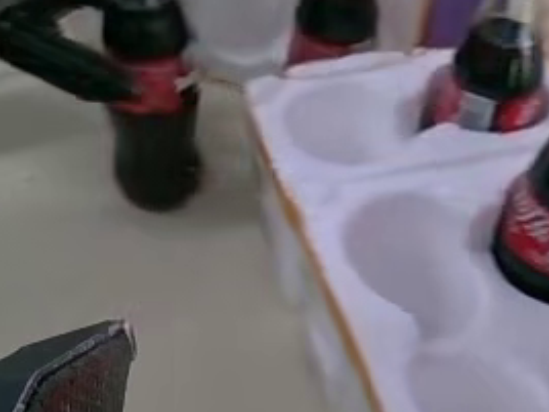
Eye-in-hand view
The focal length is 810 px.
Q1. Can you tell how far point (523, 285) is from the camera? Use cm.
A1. 35.7 cm.

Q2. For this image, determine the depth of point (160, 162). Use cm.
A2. 48.3 cm.

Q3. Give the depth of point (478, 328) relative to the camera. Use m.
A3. 0.350 m.

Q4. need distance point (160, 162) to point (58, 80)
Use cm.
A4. 7.9 cm.

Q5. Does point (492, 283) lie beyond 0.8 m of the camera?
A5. Nope.

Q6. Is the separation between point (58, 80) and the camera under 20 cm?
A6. Nope.

